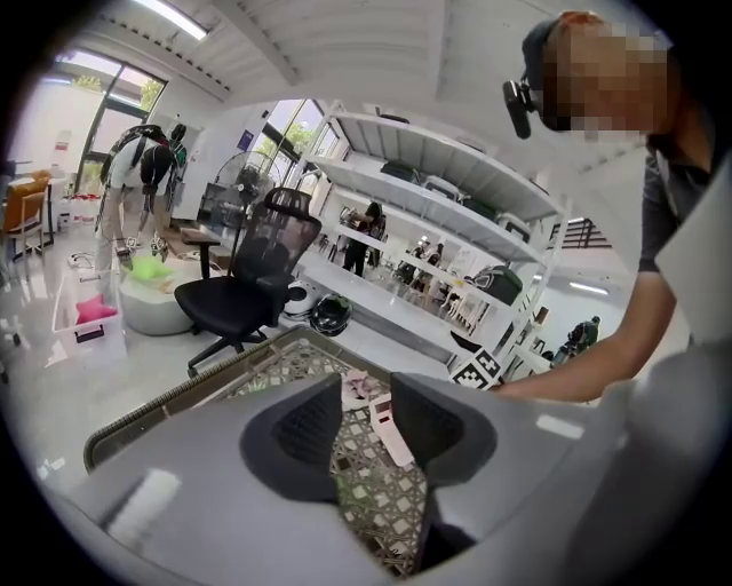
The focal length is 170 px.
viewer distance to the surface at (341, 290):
46.3 in
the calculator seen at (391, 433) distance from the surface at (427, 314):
54.4 in
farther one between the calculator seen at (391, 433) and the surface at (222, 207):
The surface at (222, 207)
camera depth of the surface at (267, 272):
39.0 in
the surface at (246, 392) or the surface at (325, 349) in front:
The surface at (246, 392)
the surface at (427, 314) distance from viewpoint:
62.2 in
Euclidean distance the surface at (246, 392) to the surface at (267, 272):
34.7 in
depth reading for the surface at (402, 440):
11.3 in
